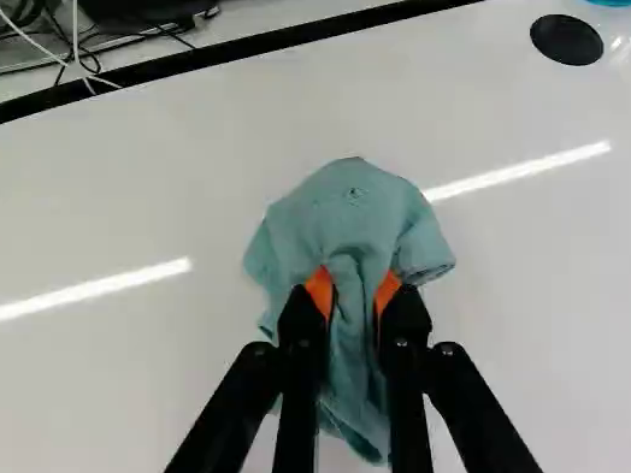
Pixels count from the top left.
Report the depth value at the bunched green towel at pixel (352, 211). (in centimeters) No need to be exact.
Estimated at 14 centimeters.
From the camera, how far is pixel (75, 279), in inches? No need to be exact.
Close to 11 inches.
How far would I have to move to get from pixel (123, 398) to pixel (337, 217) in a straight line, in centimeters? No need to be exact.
approx 23 centimeters
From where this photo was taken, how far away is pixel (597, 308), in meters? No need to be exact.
0.21 meters, roughly.
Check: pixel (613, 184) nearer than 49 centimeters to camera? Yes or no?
yes
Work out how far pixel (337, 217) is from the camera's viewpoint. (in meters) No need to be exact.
The depth is 0.14 meters.
